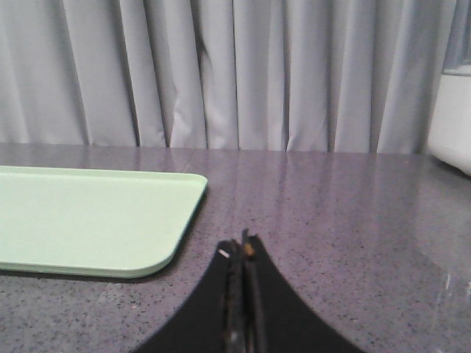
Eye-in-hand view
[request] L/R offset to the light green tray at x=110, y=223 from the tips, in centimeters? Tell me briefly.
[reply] About 14.3 centimetres to the left, I think.
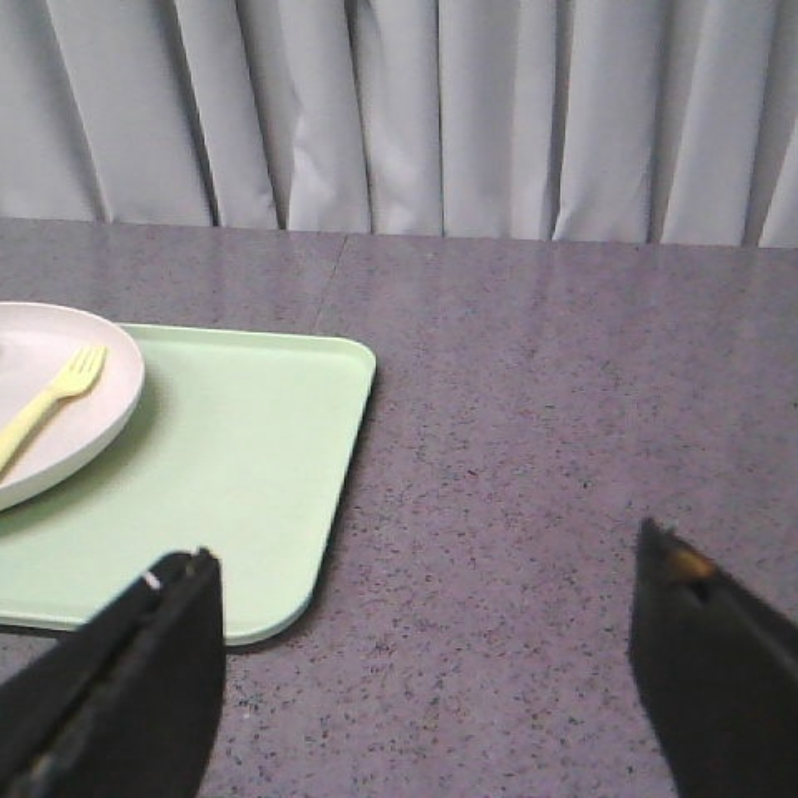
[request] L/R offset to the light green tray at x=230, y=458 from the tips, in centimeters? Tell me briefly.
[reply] About 10.8 centimetres to the left, I think.
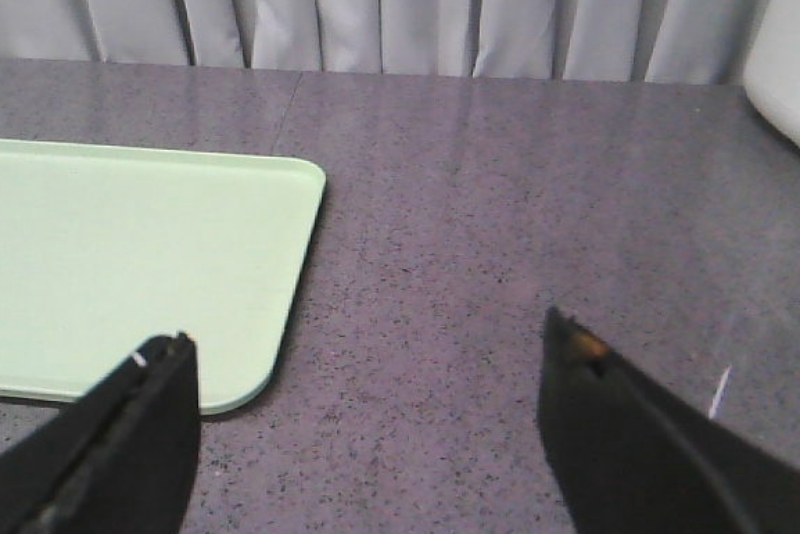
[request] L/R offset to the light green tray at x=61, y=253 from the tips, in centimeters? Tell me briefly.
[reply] About 20.8 centimetres to the left, I think.
